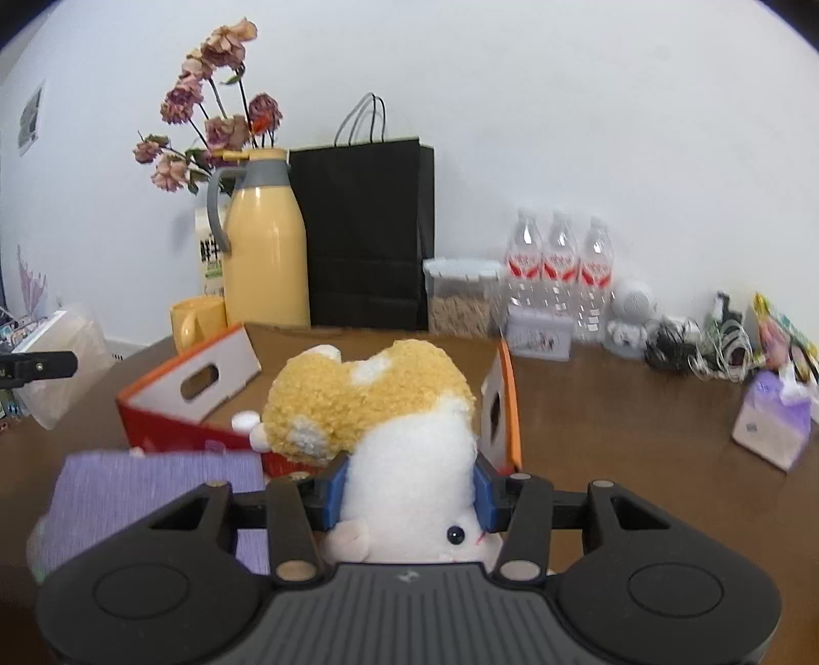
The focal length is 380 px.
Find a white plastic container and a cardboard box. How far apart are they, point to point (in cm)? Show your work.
White plastic container: at (461, 287), depth ≈ 55.7 cm
Cardboard box: at (183, 405), depth ≈ 33.8 cm
Gap in the image plane ≈ 34.7 cm
Depth gap = 55.7 − 33.8 = 21.9 cm
Straight-line distance = √(gap in the image plane² + depth gap²) = √(34.7² + 21.9²) = 41.0 cm
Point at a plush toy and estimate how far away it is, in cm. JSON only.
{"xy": [399, 409], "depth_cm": 14.0}
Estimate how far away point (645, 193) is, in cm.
52.5
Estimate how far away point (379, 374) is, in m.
0.151
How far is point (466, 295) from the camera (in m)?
0.559
